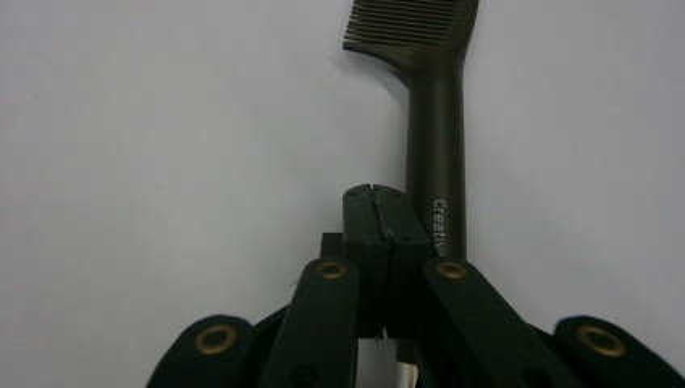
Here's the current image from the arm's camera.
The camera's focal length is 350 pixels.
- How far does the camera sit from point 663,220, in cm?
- The camera is 12.7 cm from point 663,220.
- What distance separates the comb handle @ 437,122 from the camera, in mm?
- Estimated at 117 mm.
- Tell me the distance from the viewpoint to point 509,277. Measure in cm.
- Approximately 11.7 cm.
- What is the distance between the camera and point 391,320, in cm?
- The depth is 7.9 cm.
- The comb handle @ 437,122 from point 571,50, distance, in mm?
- They're about 82 mm apart.
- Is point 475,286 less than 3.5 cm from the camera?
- No
